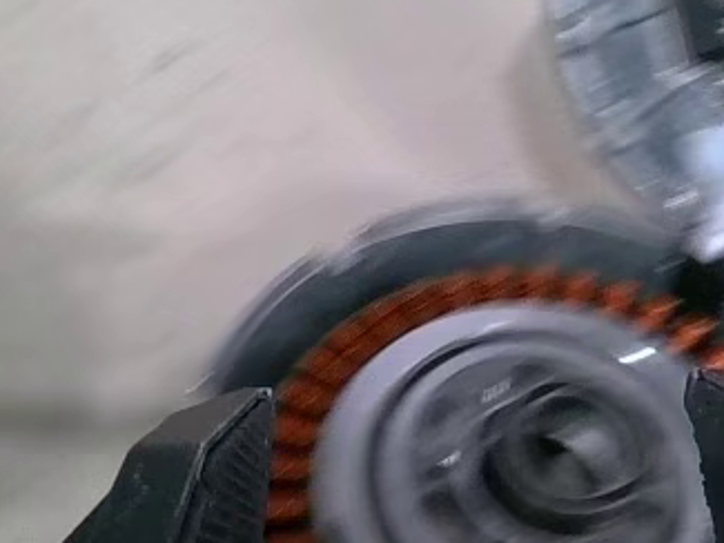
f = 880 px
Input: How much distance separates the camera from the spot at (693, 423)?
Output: 10cm
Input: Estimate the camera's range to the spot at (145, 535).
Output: 7cm
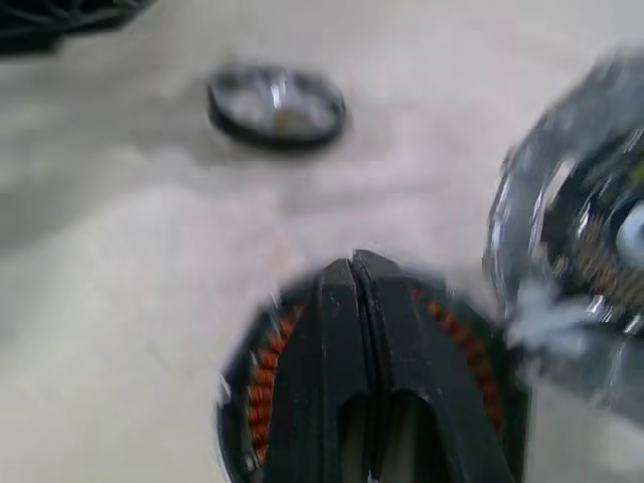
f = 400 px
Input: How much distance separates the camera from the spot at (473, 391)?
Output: 6cm
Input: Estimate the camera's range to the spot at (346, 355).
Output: 6cm
